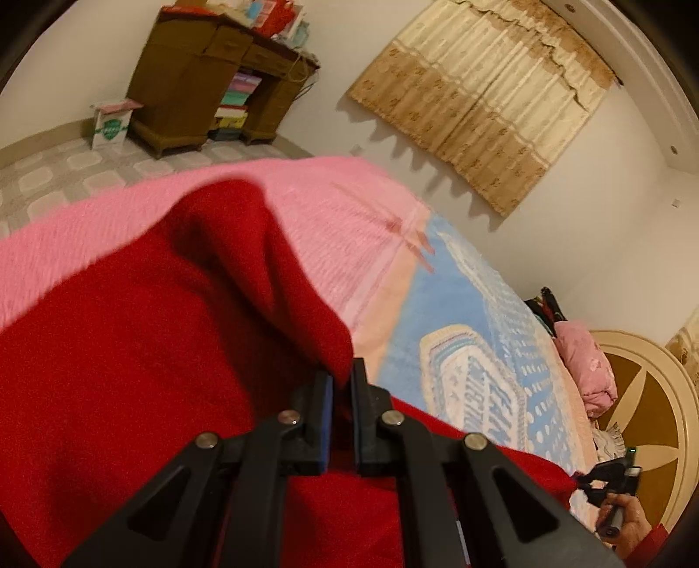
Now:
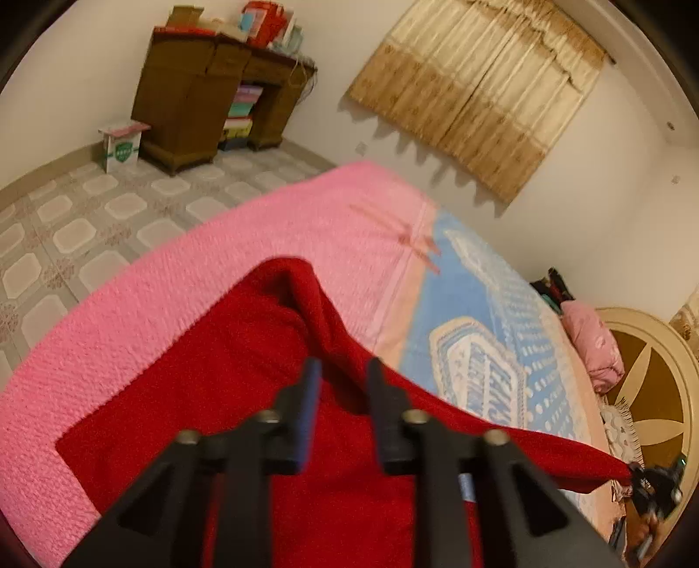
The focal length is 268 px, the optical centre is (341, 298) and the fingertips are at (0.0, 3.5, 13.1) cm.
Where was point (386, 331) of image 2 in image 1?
[362, 328]
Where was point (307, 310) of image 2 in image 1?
[236, 266]
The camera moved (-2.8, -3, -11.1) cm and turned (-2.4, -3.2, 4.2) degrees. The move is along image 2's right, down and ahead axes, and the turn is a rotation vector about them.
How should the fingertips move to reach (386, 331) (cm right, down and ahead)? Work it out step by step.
Same point in image 1: (362, 328)
Lens distortion: small
Corrected for the turn = (362, 328) rotated by (2.4, 3.2, -4.2) degrees = (379, 315)
Parallax in y = 315 - 331 = -16 px
Pixels from centre = 315 - 298 = 17 px
Depth = (focal length * move down - pixels from centre * move ahead) / parallax = (268 * (-3) - 17 * (-11.1)) / (-16) = (-804 - (-188.7)) / (-16) = -615.3 / (-16) = 38.5 cm
Right of the camera ~ 6.6 cm
Down from the camera ~ 4.8 cm
Offset = (right, down, depth) - fingertips = (6.6, 4.8, 38.5) - (0.0, 3.5, 13.1) = (6.6, 1.3, 25.4) cm
Between the fingers? no
